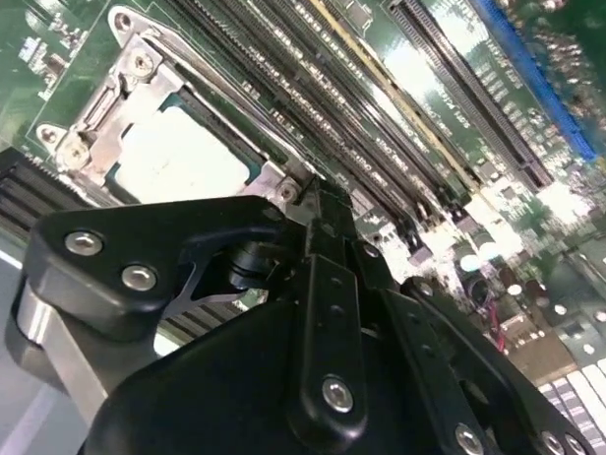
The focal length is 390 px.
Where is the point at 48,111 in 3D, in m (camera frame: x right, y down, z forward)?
(-0.098, -0.044, 0.146)

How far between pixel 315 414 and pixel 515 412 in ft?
0.175

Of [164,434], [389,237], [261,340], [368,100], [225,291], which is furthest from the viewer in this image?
[389,237]

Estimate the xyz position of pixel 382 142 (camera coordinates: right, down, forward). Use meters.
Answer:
(0.030, -0.032, 0.148)

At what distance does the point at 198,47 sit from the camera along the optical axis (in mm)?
131

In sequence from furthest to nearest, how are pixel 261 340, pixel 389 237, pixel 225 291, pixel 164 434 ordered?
pixel 389 237
pixel 225 291
pixel 261 340
pixel 164 434

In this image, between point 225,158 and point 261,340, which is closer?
point 261,340

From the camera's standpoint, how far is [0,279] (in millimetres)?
170

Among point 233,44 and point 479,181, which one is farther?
point 479,181

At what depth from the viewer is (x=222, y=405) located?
0.062 meters

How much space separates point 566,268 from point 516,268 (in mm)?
21

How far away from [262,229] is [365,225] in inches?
2.84

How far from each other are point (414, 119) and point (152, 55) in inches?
3.73

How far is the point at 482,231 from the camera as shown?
0.169 m

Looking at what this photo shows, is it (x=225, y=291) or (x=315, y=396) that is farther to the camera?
(x=225, y=291)

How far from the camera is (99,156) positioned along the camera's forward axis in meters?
0.148

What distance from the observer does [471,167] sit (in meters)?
0.152

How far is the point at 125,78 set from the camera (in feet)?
0.440

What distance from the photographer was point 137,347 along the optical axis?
0.073m

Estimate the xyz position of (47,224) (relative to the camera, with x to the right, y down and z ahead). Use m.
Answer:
(-0.049, -0.001, 0.073)

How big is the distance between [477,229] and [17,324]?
0.535ft

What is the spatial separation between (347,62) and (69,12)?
95 mm

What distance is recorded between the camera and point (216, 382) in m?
0.065
